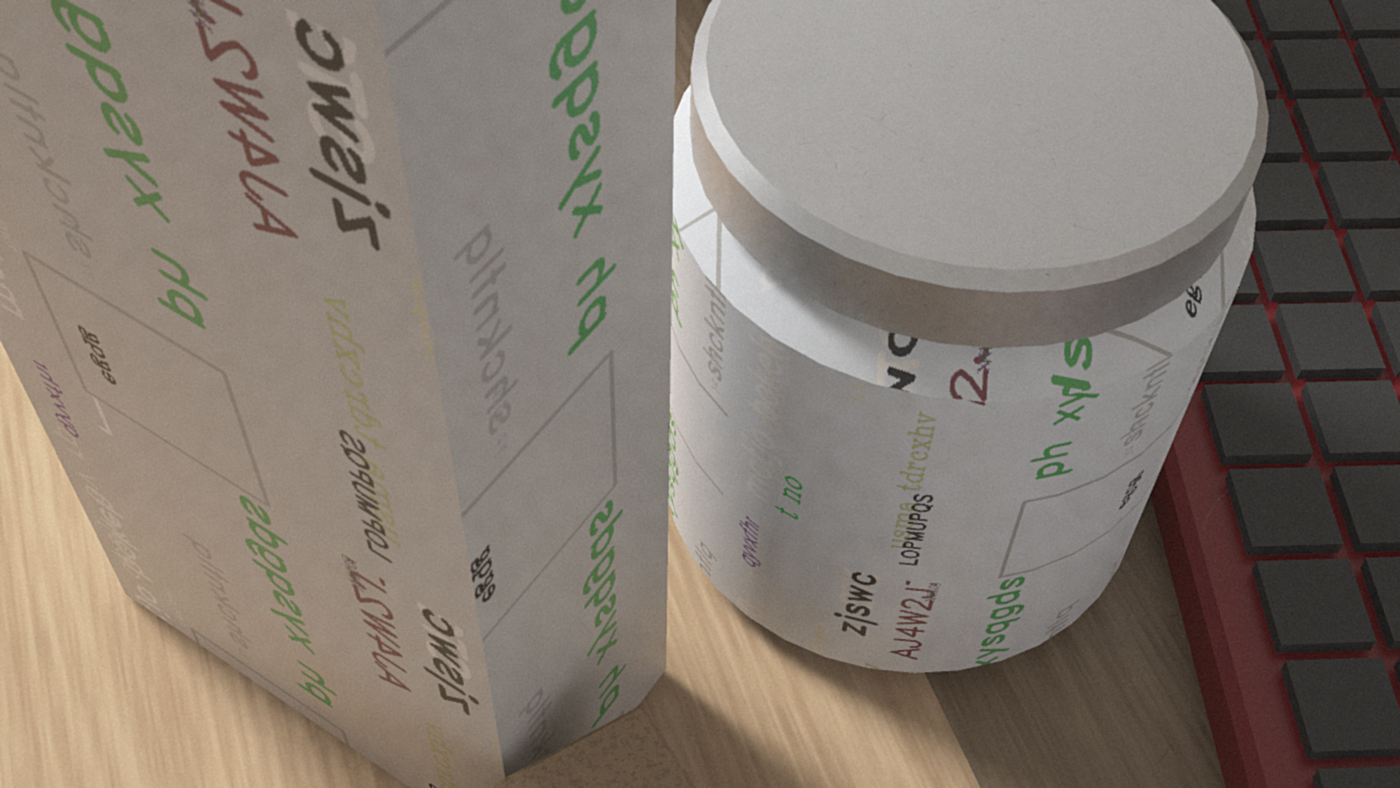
Q1. What depth would a depth sensor at the camera report for the jar at (945, 304)? No need to be exact. Answer in a sentence.
A1. In this image, the depth of the jar at (945, 304) is roughly 21 centimetres.

Q2. Can you tell how far point (670, 514) is from the camera? No need to be exact. Answer in a sentence.
A2. The depth at point (670, 514) is 30 centimetres.

Q3. What's the range from the camera to point (882, 237)? No need to be exact. Answer in a sentence.
A3. Judging by eye, point (882, 237) is 21 centimetres from the camera.

Q4. Can you tell how far point (525, 425) is from the camera? No need to be exact. Answer in a sentence.
A4. Point (525, 425) is at a depth of 19 centimetres.

Q5. depth from camera for point (284, 541)
No need to be exact. Answer in a sentence.
A5. The depth at point (284, 541) is 22 centimetres.

